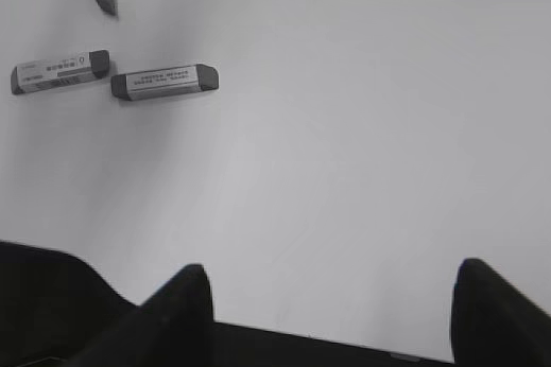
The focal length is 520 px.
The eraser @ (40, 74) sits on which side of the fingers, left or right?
left
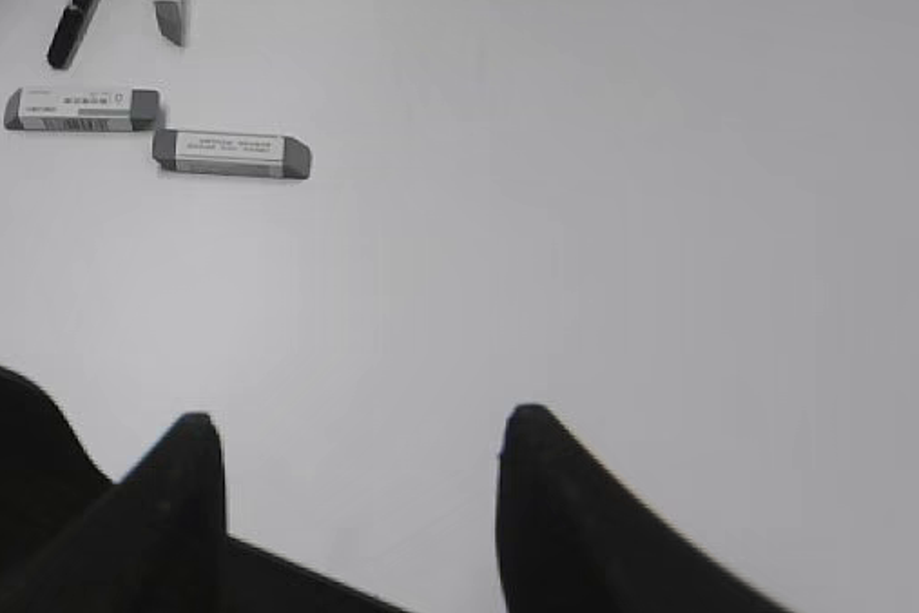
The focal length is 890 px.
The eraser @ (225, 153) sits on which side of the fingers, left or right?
left
